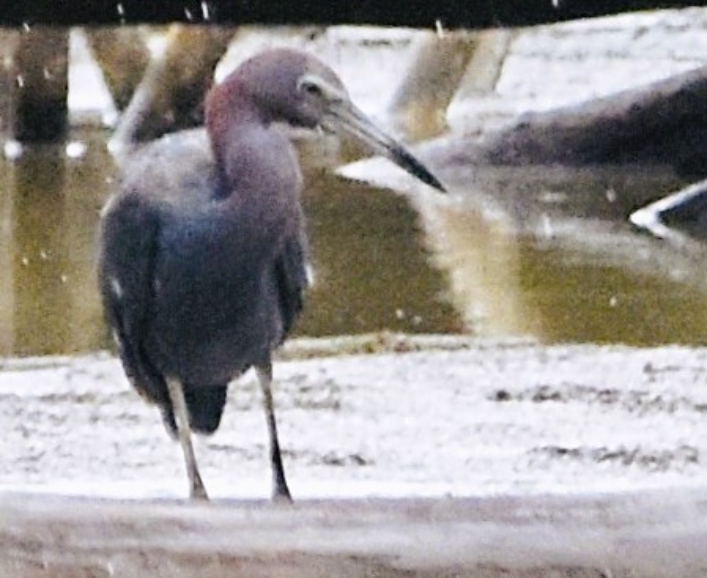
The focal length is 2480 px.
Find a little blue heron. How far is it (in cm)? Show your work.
Location: (221, 244)
Endpoints: (192, 496), (290, 52)
Apparent span = sqrt((290 - 192)^2 + (496 - 52)^2) = 455 px
Physical span: about 25.0 cm
Depth = focal length * physical span / apparent span = 2480 * 25.0 / 455 = 136.3 cm
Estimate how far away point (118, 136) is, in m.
1.44
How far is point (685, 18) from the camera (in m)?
1.49
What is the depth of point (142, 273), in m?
1.37
